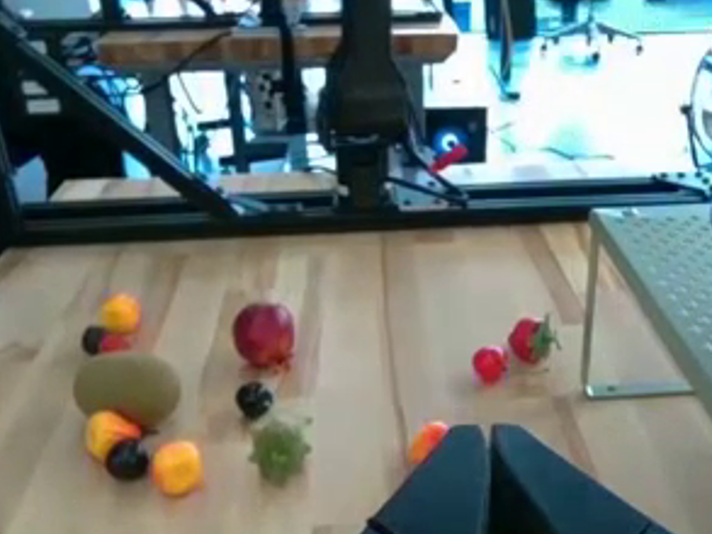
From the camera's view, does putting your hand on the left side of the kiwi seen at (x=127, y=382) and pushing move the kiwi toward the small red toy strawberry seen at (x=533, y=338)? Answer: yes
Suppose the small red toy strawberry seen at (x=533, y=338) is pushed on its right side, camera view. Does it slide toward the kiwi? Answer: yes
